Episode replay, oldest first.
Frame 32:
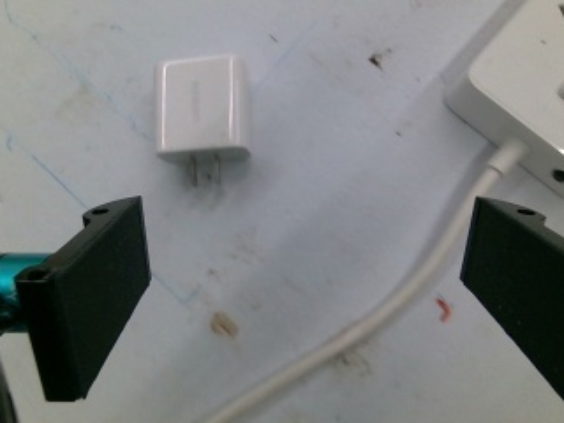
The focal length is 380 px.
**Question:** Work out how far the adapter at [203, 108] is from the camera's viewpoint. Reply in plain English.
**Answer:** Along the camera's viewing axis, the adapter at [203, 108] is 18.9 cm out.

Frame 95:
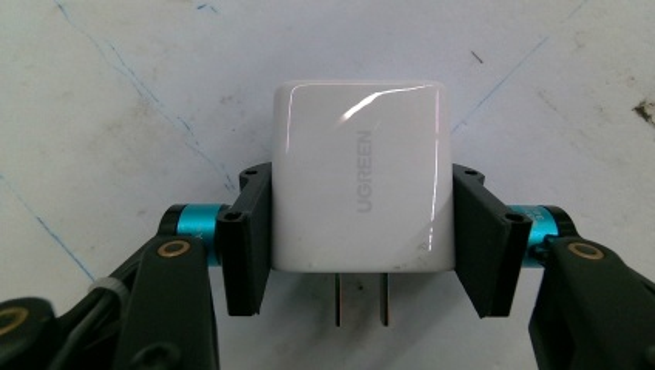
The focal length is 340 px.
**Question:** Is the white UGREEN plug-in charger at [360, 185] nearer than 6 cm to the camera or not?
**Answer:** no

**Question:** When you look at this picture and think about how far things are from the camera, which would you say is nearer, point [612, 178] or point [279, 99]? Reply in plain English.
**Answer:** Point [612, 178] and point [279, 99] differ in depth, and the closer of them is point [279, 99].

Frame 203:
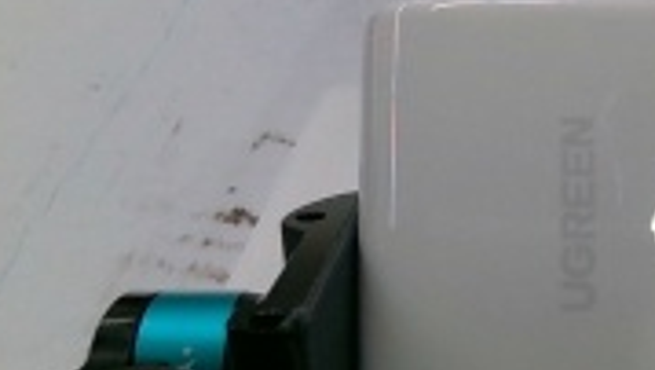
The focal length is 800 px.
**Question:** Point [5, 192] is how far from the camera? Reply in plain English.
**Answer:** Measured from the camera, point [5, 192] is 28.4 cm away.

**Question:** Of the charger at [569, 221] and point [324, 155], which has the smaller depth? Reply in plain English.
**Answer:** The charger at [569, 221] and point [324, 155] differ in depth, and the closer of them is the charger at [569, 221].

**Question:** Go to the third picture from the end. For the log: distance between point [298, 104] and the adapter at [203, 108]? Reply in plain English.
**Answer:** The distance separating point [298, 104] and the adapter at [203, 108] is roughly 5.4 cm.

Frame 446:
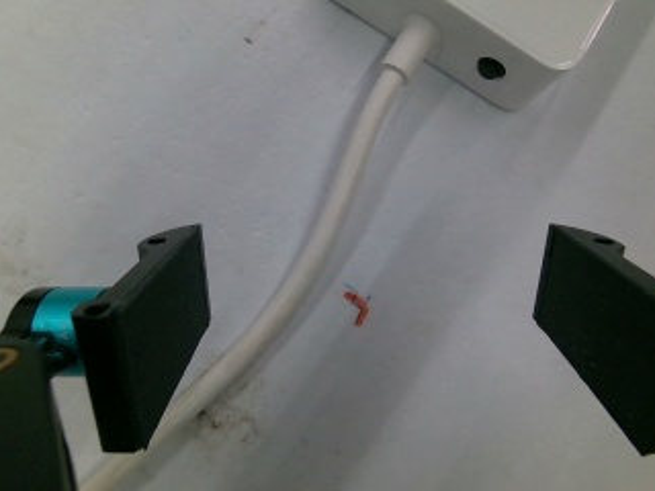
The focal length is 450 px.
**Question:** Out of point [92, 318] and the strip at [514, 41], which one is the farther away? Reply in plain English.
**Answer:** Between point [92, 318] and the strip at [514, 41], the object deeper in the scene is the strip at [514, 41].

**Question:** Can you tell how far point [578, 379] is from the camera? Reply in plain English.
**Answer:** The camera sees point [578, 379] at a depth of 14.5 cm.

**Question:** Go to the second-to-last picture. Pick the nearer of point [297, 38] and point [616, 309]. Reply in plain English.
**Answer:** Between point [616, 309] and point [297, 38], the nearer to the camera turns out to be point [616, 309].

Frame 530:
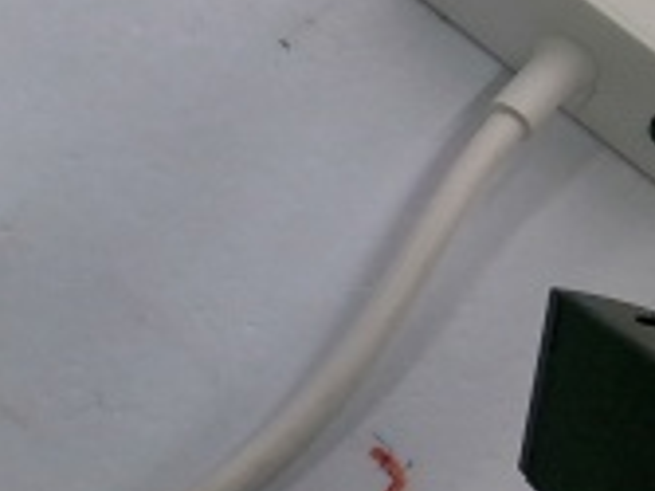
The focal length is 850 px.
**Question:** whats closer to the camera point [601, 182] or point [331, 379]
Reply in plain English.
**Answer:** When point [601, 182] and point [331, 379] are compared by distance to the camera, the closer is point [331, 379].

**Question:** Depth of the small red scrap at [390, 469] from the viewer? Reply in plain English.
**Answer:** The distance between the camera and the small red scrap at [390, 469] comes out to 17.0 cm.

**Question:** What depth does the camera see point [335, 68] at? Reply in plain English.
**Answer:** The distance between the camera and point [335, 68] comes out to 19.2 cm.

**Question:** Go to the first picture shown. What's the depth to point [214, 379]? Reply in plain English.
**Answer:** Point [214, 379] lies at roughly 20.0 cm from the camera.

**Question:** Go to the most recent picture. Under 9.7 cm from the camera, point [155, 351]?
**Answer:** no

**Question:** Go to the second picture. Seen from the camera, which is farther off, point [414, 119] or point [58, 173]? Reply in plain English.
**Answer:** Looking at point [414, 119] and point [58, 173], the one further back is point [58, 173].

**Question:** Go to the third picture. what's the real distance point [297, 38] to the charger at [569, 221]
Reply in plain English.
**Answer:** Straight-line distance, point [297, 38] to the charger at [569, 221]: 24.7 cm.

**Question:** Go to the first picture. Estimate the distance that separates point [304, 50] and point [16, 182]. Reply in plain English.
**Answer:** distance from point [304, 50] to point [16, 182] is roughly 18.4 cm

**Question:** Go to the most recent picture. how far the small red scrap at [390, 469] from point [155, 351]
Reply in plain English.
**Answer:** Measured point to point, the small red scrap at [390, 469] and point [155, 351] are 5.2 cm apart.

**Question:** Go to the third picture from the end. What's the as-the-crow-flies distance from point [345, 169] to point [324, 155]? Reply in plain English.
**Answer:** The straight-line distance between point [345, 169] and point [324, 155] is 1.0 cm.

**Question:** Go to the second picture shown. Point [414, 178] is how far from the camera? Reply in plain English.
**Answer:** The depth of point [414, 178] is 8.0 cm.

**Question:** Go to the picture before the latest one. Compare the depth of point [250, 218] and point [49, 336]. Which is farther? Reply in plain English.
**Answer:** Out of point [250, 218] and point [49, 336], the one further from the camera is point [250, 218].

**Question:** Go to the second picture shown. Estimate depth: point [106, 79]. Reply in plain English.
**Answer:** Measured from the camera, point [106, 79] is 11.6 cm away.

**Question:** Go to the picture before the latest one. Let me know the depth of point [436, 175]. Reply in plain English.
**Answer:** Along the camera's viewing axis, point [436, 175] is 14.7 cm out.

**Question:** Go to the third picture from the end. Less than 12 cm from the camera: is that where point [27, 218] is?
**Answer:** no

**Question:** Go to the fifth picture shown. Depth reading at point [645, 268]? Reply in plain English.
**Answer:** In camera coordinates, point [645, 268] has a depth of 19.0 cm.

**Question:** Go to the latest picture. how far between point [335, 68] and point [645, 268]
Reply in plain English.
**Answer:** Straight-line distance, point [335, 68] to point [645, 268]: 7.5 cm.

